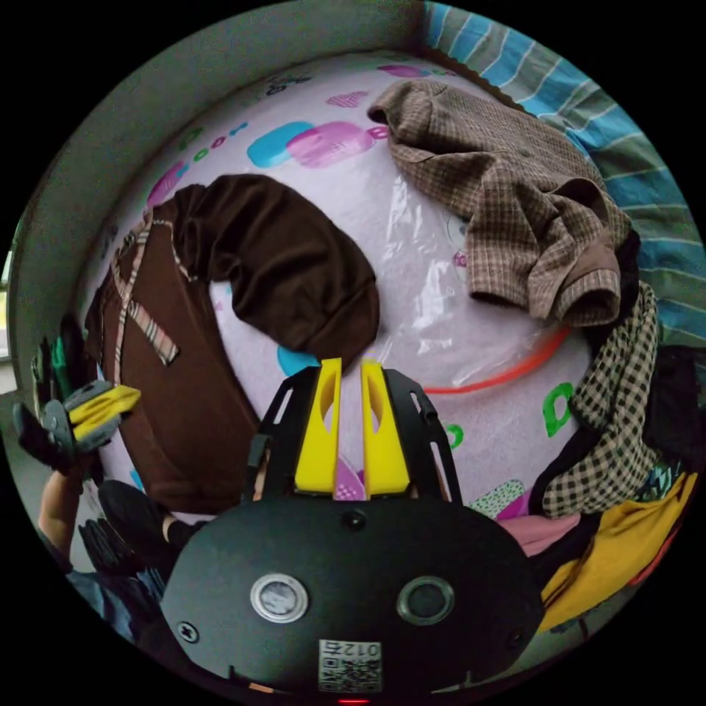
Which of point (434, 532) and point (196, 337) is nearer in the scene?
point (434, 532)

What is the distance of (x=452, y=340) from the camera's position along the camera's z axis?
0.234 m

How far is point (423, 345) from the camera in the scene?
0.237 m

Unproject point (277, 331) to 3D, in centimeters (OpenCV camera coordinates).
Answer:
(-9.2, -3.3, 23.6)

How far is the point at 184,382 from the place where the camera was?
0.847ft

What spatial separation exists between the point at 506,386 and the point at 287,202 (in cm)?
39.1

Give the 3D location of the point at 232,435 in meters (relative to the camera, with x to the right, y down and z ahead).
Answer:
(-0.178, 0.112, 0.257)

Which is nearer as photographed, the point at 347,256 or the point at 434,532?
the point at 434,532

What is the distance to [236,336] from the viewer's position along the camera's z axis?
250 millimetres

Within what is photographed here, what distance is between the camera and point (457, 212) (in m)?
0.207

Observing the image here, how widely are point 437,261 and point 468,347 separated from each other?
114 millimetres

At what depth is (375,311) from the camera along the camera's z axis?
220 millimetres

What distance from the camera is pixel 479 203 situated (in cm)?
16.4

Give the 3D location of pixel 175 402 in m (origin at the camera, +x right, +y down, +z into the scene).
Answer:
(-0.299, 0.073, 0.262)

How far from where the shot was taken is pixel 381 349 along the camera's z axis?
0.786ft

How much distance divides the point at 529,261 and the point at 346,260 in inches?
8.92

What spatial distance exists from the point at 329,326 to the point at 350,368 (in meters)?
0.056

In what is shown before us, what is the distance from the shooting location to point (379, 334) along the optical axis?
9.40 inches

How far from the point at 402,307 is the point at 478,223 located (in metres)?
0.142

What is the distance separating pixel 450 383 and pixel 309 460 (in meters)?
0.220
